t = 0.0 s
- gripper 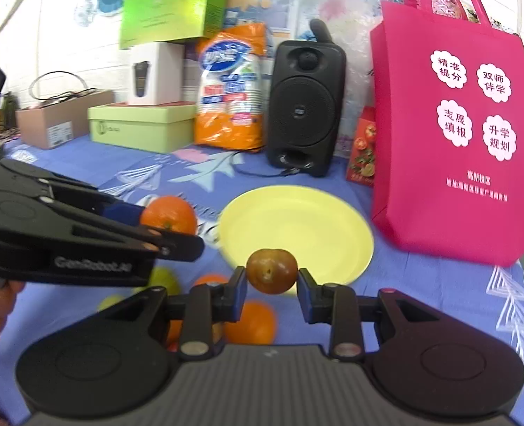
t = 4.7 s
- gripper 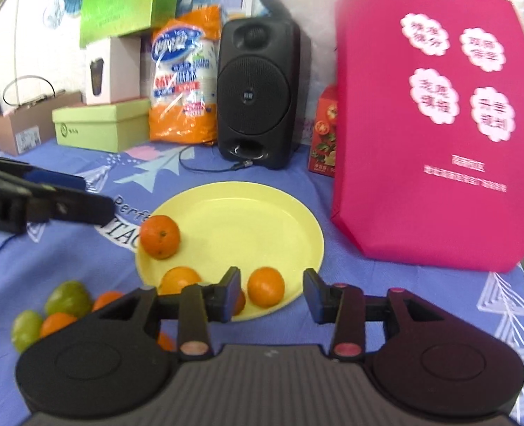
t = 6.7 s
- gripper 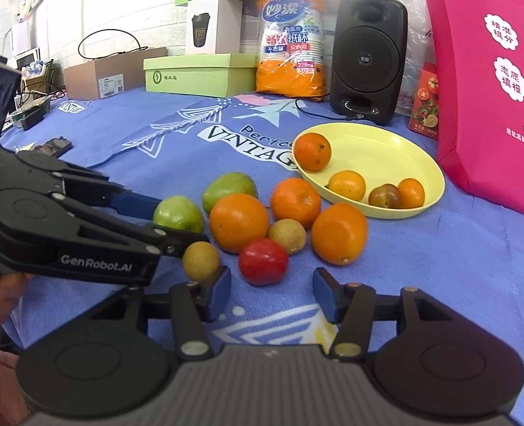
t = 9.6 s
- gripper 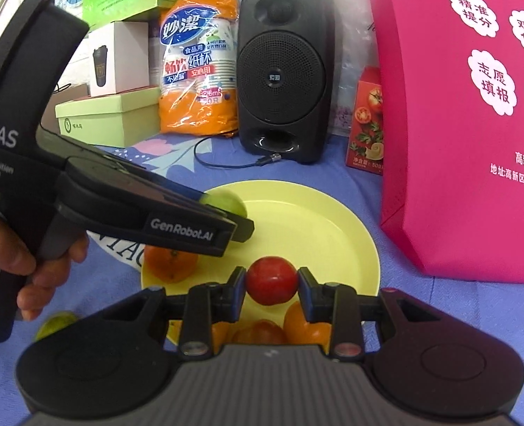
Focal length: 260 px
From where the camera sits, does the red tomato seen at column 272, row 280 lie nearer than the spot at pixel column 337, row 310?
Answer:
Nope
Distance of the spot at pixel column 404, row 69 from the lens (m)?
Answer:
0.164 meters
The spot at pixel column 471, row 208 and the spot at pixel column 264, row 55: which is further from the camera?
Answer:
The spot at pixel column 264, row 55
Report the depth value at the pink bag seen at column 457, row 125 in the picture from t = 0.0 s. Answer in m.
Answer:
0.281 meters
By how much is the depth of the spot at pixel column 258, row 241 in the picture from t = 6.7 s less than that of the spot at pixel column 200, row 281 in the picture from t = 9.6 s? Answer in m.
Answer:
0.030 meters
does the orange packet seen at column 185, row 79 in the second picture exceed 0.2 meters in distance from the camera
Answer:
Yep
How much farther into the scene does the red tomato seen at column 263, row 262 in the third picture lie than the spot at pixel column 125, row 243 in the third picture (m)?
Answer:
0.046 meters
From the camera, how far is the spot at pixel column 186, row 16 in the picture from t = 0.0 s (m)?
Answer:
0.408 meters
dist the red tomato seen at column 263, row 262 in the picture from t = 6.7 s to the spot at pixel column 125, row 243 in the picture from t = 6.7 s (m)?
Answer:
0.080 meters
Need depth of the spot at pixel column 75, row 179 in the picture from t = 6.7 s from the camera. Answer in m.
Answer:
0.145 meters
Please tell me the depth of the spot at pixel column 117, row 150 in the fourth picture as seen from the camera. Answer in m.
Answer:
0.386 meters
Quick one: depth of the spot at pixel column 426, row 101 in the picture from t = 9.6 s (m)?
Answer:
0.162 meters
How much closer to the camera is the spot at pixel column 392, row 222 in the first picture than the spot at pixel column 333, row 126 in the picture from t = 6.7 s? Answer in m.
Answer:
0.055 meters
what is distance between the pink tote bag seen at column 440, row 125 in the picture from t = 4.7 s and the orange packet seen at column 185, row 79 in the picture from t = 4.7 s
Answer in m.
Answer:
0.413 meters
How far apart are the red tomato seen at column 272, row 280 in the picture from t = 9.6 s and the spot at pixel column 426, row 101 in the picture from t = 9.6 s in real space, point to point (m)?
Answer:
0.179 meters
